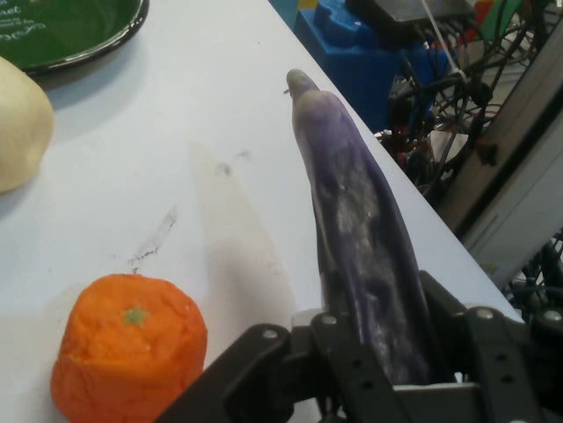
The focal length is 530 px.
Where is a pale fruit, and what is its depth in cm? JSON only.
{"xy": [18, 119], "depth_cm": 25.9}
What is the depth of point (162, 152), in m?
0.340
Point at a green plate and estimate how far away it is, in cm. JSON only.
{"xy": [79, 39], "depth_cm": 39.2}
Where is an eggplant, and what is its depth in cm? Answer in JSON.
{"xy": [355, 221], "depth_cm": 18.0}
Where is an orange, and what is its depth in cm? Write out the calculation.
Location: (130, 356)
Opposite edges: (60, 348), (206, 348)
Size in the image = 206 - 60 = 146 px
Real size ~ 5.5 cm
Distance from the camera = focal length * real size / size in the image = 530 * 5.5 / 146 = 20.0 cm
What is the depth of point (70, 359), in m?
0.196
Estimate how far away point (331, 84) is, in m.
0.439
